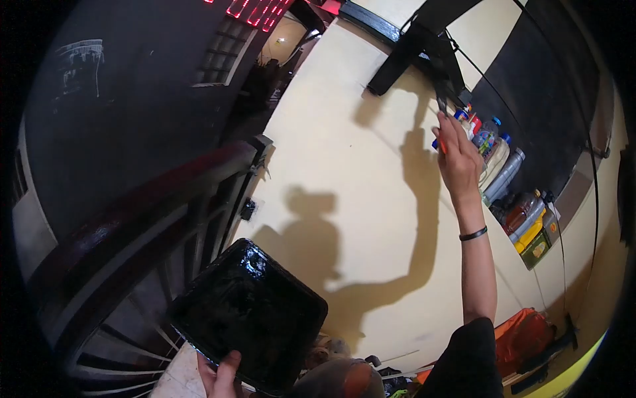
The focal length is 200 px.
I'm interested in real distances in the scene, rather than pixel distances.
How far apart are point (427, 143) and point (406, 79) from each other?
0.152 m

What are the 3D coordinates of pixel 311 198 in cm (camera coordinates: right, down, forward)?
(-3.3, 0.6, 54.6)

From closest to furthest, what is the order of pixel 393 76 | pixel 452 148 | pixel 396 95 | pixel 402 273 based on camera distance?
pixel 452 148, pixel 393 76, pixel 396 95, pixel 402 273

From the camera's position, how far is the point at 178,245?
297mm

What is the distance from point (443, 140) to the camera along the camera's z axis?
0.886 feet

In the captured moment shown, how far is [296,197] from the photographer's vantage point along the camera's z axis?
1.817ft

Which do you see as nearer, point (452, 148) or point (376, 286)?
point (452, 148)

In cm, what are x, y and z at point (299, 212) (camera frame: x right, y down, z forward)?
(-6.9, 4.7, 57.6)

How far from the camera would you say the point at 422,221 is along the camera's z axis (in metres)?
0.506

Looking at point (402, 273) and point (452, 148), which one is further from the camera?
point (402, 273)

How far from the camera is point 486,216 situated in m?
0.426

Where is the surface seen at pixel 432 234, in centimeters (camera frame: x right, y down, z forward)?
(30.7, 10.8, 51.3)

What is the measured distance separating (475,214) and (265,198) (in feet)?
1.713

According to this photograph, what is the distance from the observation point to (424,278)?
0.581 m

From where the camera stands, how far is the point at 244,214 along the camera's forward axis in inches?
23.73

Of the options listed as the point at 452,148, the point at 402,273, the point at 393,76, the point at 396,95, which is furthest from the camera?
the point at 402,273

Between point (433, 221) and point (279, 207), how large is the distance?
436mm

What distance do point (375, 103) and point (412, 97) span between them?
0.288ft

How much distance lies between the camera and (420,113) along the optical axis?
0.387 meters

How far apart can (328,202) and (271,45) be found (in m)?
7.352

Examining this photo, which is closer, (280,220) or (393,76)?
(393,76)

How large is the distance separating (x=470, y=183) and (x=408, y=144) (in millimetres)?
183

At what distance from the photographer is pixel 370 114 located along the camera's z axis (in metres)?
0.412
